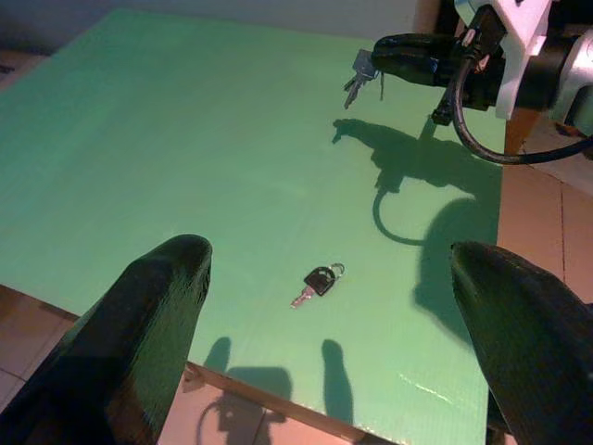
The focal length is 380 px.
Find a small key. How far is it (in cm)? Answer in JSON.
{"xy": [321, 278], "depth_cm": 30.7}
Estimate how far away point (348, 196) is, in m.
0.36
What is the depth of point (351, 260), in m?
0.32
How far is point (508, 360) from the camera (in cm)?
7.4
